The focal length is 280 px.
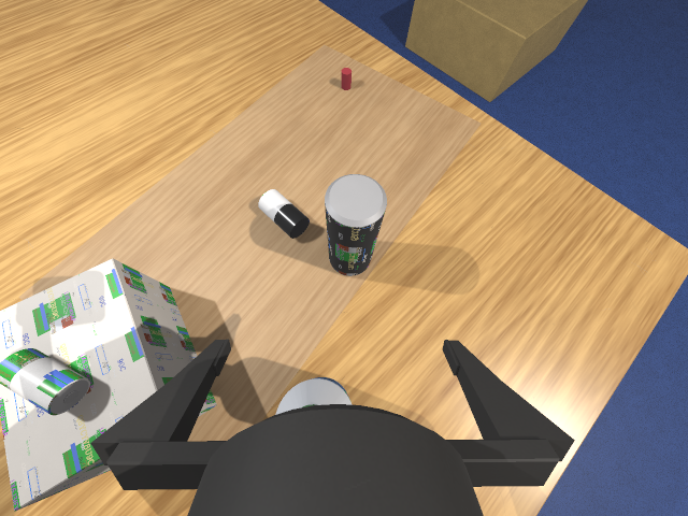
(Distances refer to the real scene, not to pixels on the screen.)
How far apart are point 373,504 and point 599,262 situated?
45.6 cm

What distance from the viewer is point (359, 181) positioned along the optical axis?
242mm

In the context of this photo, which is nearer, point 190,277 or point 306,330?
point 306,330

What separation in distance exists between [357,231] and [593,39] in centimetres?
225.7

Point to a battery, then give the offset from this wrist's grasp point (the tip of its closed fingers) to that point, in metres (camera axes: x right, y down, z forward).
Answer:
(43,381), offset (-0.202, 0.046, 0.069)

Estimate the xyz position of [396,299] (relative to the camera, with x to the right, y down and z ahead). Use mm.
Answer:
(63, 50, 341)

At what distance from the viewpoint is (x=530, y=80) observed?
143.3 cm

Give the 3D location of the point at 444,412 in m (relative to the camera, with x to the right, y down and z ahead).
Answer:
(0.105, 0.162, 0.296)

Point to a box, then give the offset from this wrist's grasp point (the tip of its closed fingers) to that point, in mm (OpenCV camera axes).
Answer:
(100, 344), offset (-192, 32, 102)

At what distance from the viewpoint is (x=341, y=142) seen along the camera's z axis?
431mm

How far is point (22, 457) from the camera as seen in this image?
197mm

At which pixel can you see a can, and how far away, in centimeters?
(353, 221), 22.8 centimeters

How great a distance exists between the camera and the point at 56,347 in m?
0.224

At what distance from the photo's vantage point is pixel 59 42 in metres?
0.506

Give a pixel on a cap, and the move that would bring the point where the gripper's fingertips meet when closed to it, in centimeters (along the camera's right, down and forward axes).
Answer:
(346, 79), offset (0.7, -32.6, 33.2)

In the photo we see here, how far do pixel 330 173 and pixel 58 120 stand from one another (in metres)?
0.432

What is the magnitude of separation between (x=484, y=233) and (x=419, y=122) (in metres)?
0.209

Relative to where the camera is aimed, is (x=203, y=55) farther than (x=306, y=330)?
Yes

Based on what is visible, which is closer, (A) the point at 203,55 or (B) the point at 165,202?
(B) the point at 165,202

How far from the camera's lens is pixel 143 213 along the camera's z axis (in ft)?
1.240

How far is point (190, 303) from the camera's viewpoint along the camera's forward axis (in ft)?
1.095
